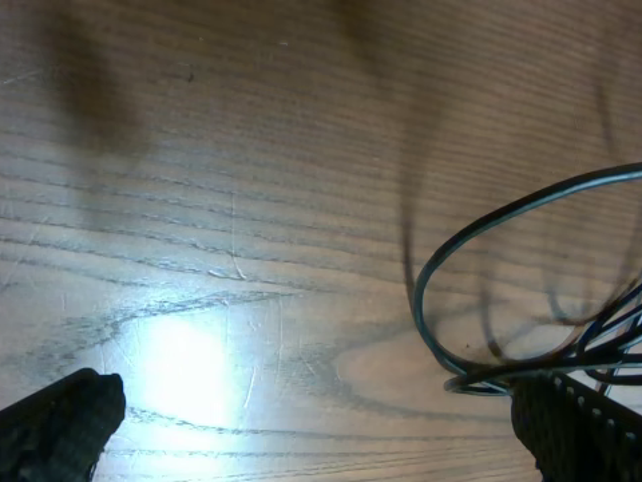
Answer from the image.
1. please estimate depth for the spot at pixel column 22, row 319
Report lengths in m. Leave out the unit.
0.157
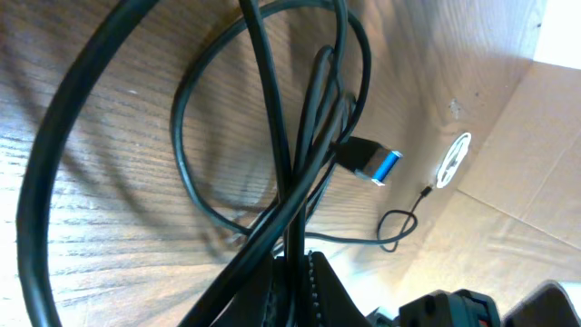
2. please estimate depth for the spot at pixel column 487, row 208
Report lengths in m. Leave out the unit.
0.841
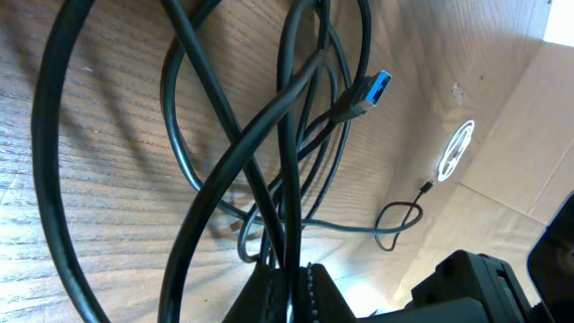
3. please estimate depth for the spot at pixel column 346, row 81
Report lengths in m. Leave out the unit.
0.213
